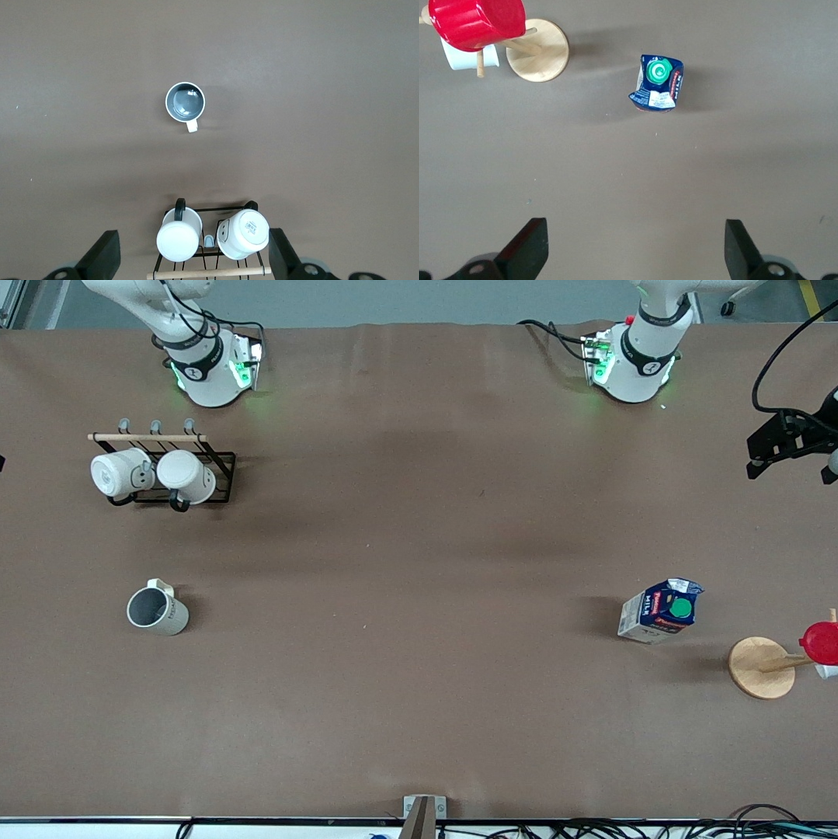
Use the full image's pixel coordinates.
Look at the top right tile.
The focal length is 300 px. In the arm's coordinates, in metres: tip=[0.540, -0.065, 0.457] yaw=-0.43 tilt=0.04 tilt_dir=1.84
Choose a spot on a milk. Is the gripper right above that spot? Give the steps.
Milk: pixel (659, 83)
Going straight down, the gripper lands at: (656, 140)
Gap right in the image ≈ 0.012 m
Gap up in the image ≈ 0.101 m
Image right, in the arm's axes = (cos(yaw), sin(yaw)) = (cos(-0.43), sin(-0.43)) = (0.909, -0.417)
Image up, in the arm's axes = (-sin(yaw), cos(yaw)) = (0.417, 0.909)
Move = gap right * image right + gap up * image up = 0.012 * (0.909, -0.417) + 0.101 * (0.417, 0.909) = (0.053, 0.087) m
Goal = tip + move = (0.540, -0.065) + (0.053, 0.087) = (0.593, 0.022) m
Distance to move = sqrt(0.053^2 + 0.087^2) = 0.102 m
Lined up (within 0.02 m)? 0.102 >= 0.02, so no
